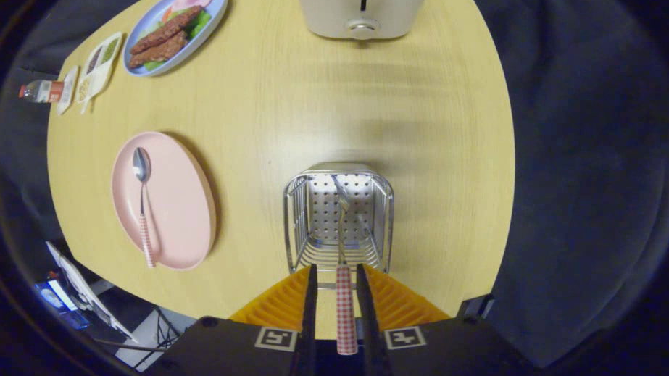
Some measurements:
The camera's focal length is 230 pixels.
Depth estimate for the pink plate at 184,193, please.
The depth is 25.5 cm.
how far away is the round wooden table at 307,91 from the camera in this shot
I'd estimate 23.8 cm.
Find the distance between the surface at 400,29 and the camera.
Looks like 18.6 cm.
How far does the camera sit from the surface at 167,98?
23.7 cm.
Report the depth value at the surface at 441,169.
Somewhere near 25.1 cm.
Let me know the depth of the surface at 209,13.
Estimated at 19.9 cm.
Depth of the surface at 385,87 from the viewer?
The camera is 23.4 cm from the surface at 385,87.
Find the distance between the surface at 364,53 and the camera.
Roughly 22.6 cm from the viewpoint.
